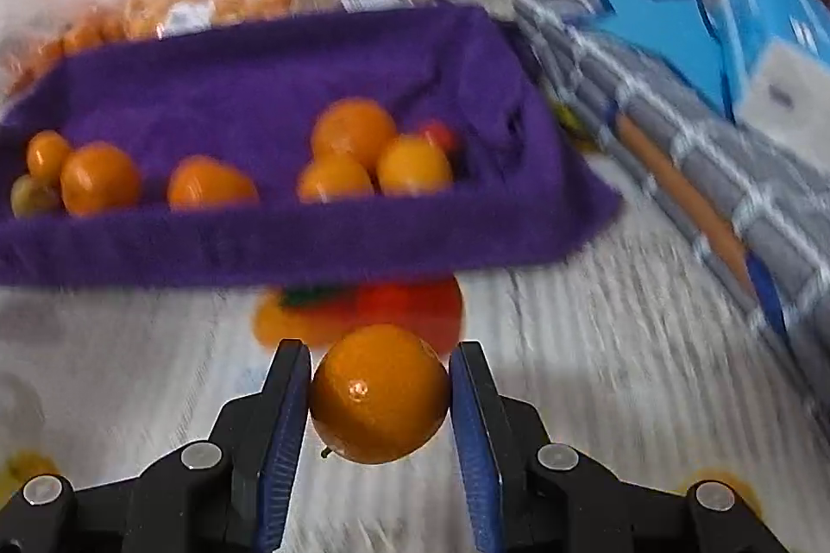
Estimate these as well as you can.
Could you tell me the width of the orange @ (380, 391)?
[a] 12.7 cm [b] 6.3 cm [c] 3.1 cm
c
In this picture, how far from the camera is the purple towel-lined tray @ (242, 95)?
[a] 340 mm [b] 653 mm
a
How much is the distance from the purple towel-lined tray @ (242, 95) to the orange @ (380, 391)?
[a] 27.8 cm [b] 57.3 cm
a
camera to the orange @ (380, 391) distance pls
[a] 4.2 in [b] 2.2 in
a
